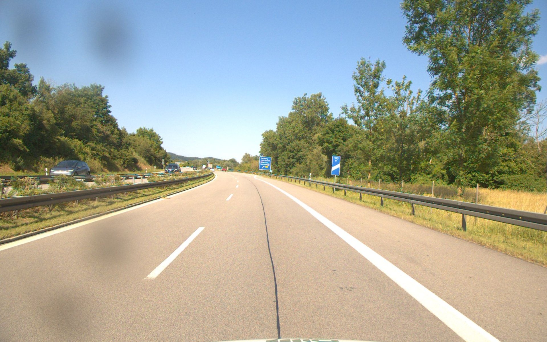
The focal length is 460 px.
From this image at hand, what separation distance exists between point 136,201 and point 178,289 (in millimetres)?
15264

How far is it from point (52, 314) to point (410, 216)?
12.2 m

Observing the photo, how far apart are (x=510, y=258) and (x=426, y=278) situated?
2.41m

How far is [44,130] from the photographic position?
54.0m

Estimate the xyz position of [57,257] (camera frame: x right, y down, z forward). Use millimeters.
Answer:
(-3918, 1506, 8158)

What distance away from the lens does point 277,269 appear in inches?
276

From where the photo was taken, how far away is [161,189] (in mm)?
29073

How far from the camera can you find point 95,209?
1561cm

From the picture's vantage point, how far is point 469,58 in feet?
71.8

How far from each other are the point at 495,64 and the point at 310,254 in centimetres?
2012

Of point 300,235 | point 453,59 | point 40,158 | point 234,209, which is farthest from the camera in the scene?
point 40,158

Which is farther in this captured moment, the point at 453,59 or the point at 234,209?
the point at 453,59

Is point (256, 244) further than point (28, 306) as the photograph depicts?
Yes

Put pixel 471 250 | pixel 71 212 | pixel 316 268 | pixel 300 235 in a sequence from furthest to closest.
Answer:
pixel 71 212 → pixel 300 235 → pixel 471 250 → pixel 316 268

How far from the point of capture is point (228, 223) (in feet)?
43.2

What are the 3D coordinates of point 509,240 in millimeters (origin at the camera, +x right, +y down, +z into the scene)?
(4985, 1495, 9911)

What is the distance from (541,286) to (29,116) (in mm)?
56209

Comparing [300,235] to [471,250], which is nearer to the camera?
[471,250]

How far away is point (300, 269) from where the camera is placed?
702cm

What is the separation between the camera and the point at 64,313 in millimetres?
4918

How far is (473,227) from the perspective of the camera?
40.3 ft

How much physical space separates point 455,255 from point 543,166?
197 feet

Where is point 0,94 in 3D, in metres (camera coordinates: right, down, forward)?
(-30.13, -7.60, 50.04)
